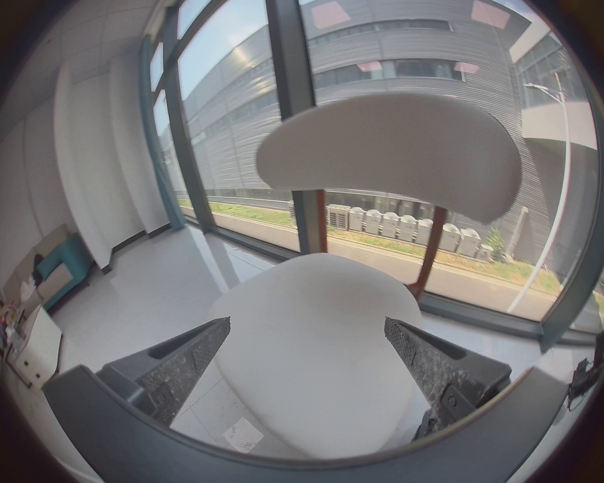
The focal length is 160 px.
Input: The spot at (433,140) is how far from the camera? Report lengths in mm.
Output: ~190 mm
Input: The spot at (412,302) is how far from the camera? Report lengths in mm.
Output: ~283 mm
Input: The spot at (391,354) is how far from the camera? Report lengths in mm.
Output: ~201 mm
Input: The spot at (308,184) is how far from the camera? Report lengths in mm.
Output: ~365 mm
